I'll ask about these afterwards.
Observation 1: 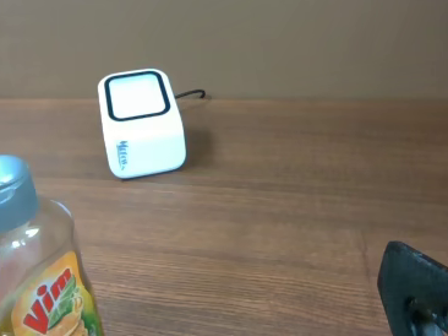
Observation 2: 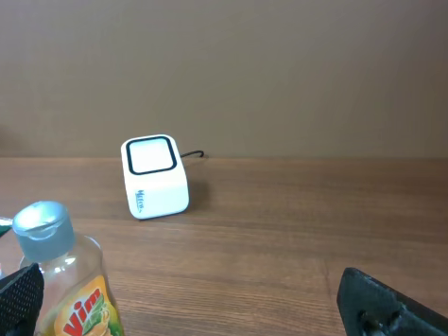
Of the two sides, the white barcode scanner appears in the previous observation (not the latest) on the left.
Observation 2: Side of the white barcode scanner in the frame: left.
